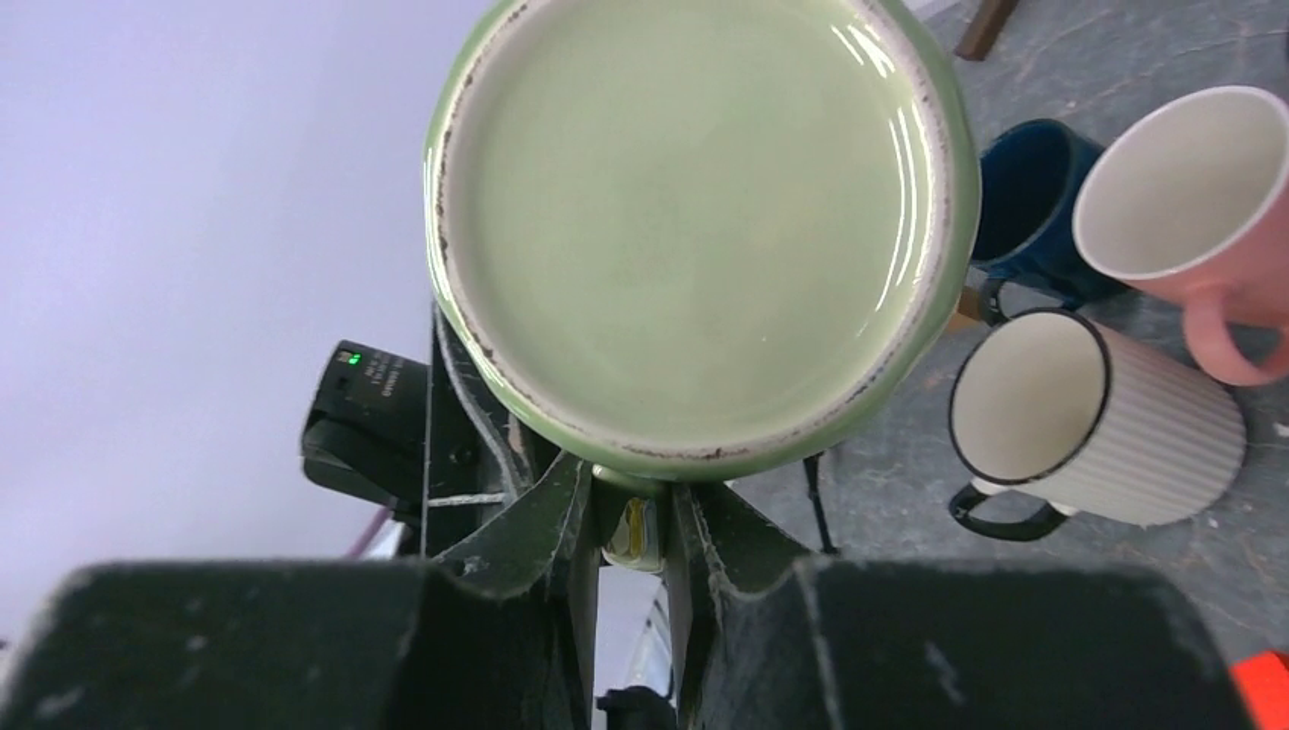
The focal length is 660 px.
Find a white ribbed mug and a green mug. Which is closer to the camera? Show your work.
White ribbed mug: pixel (1093, 426), depth ≈ 27.4 cm
Green mug: pixel (704, 171), depth ≈ 8.7 cm
Compare the depths: 8.7 < 27.4
Closer: green mug
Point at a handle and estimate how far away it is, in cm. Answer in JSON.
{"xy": [1026, 531], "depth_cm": 35.0}
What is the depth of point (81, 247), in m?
0.652
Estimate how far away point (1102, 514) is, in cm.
32.3
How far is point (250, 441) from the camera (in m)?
0.715
